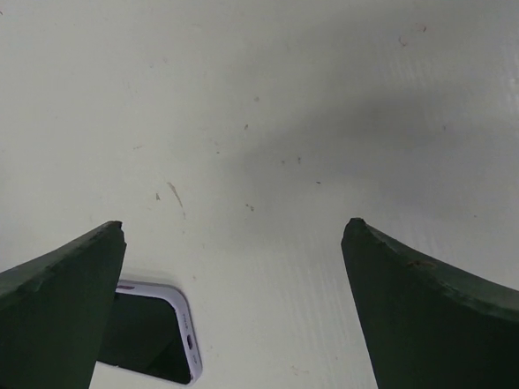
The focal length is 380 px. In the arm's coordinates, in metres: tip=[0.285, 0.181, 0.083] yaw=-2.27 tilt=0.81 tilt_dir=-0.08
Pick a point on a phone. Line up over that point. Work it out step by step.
Phone: at (150, 347)
Spot straight below the gripper: (304, 185)
Error right in the image ≈ -0.113 m
Error up in the image ≈ -0.141 m
Image right, in the arm's axes = (cos(yaw), sin(yaw)) = (cos(-2.27), sin(-2.27)) = (-0.644, -0.765)
Image up, in the arm's axes = (-sin(yaw), cos(yaw)) = (0.765, -0.644)
Move = error right · image right + error up · image up = -0.113 · (-0.644, -0.765) + (-0.141) · (0.765, -0.644) = (-0.035, 0.177) m
Goal = tip + move = (0.285, 0.181) + (-0.035, 0.177) = (0.250, 0.358) m
Length of the move = √((-0.035)² + 0.177²) = 0.180 m
Already lined up (within 0.02 m)? 0.180 ≥ 0.02, so no
